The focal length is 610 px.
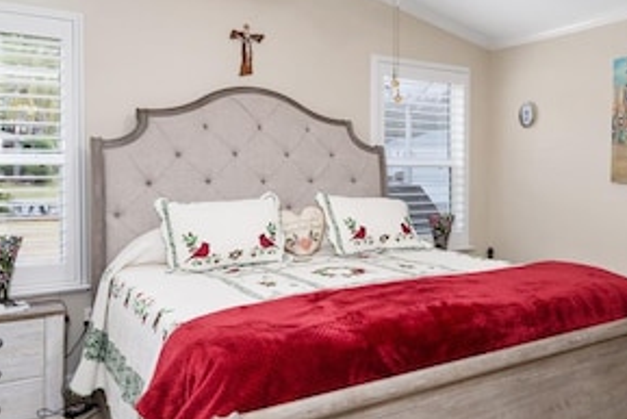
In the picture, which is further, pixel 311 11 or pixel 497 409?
pixel 311 11

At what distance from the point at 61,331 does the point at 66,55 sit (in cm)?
148

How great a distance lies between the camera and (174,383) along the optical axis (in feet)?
5.87

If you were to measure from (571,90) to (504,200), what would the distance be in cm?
108

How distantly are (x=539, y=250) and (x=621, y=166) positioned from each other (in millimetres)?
988

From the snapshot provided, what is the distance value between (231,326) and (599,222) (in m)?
3.16

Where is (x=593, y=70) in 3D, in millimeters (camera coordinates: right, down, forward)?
(1975, -978, 4016)

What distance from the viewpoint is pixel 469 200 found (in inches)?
193

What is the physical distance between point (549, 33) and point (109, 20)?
9.97 feet

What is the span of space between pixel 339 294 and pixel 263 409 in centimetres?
68

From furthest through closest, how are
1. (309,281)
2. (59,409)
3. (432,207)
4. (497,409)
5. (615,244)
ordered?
(432,207), (615,244), (59,409), (309,281), (497,409)

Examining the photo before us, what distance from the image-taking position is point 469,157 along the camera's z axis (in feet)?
16.0

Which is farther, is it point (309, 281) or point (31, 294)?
point (31, 294)

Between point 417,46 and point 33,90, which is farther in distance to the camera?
point 417,46

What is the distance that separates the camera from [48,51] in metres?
3.46

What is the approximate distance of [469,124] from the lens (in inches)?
192

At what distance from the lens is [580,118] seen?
4.13 meters

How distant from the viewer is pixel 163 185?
143 inches

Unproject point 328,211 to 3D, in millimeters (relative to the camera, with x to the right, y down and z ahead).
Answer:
(108, 7, 3645)

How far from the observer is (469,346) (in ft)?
6.47

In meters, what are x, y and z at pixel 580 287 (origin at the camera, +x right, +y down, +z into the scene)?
(1.08, 0.31, 2.35)

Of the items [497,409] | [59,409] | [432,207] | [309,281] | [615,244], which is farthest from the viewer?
[432,207]

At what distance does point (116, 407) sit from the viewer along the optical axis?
267 centimetres
